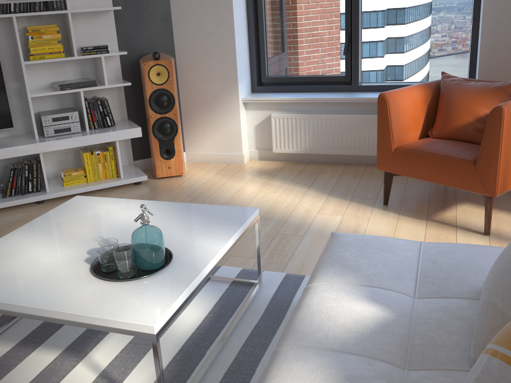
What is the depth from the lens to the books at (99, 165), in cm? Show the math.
Edges: (96, 147), (101, 180)
Physical span across the view ≈ 28.3 cm
Apparent span = √((101 - 96)² + (180 - 147)²) = 33 px
Focal length ≈ 550 px
Distance = focal length × physical span / apparent span = 550 × 28.3 / 33 = 471.7 cm
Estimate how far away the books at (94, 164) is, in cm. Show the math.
Edges: (92, 147), (98, 180)
Physical span across the view ≈ 28.6 cm
Apparent span = √((98 - 92)² + (180 - 147)²) = 34 px
Distance = focal length × physical span / apparent span = 550 × 28.6 / 34 = 462.6 cm
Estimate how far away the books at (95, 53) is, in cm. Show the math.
Edges: (81, 54), (109, 51)
Physical span across the view ≈ 23.1 cm
Apparent span = √((109 - 81)² + (54 - 51)²) = 28 px
Distance = focal length × physical span / apparent span = 550 × 23.1 / 28 = 453.8 cm
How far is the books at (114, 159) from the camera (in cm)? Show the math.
Edges: (110, 142), (117, 177)
Physical span across the view ≈ 30.5 cm
Apparent span = √((117 - 110)² + (177 - 142)²) = 36 px
Distance = focal length × physical span / apparent span = 550 × 30.5 / 36 = 466.0 cm
